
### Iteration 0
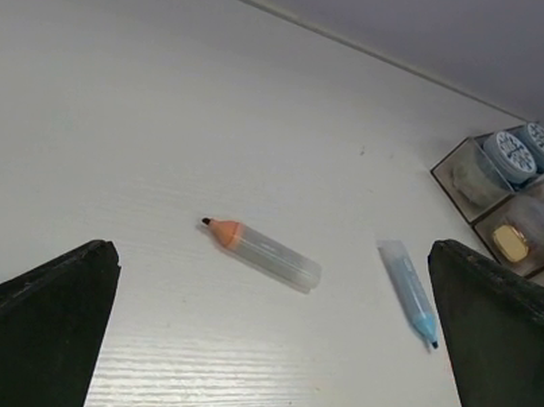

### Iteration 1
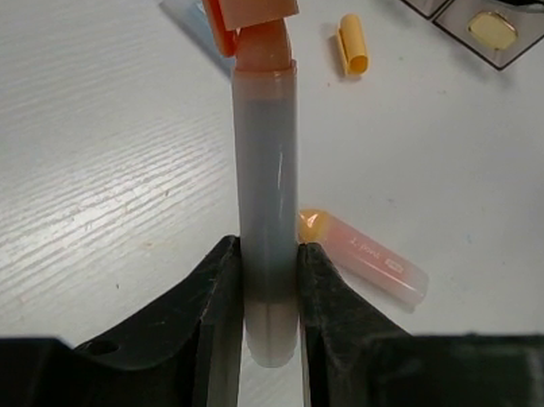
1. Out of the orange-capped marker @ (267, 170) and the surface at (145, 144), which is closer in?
orange-capped marker @ (267, 170)
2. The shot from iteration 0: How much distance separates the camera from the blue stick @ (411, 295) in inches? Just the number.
18.1
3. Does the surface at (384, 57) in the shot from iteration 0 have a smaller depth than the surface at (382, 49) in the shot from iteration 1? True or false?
false
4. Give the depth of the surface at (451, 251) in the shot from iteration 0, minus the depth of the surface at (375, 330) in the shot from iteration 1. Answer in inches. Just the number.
1.9
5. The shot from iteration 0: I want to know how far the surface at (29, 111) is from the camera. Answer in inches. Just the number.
15.1
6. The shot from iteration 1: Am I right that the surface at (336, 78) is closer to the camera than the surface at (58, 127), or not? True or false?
false
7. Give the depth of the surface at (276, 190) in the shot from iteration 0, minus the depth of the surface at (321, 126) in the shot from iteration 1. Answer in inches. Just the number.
4.5
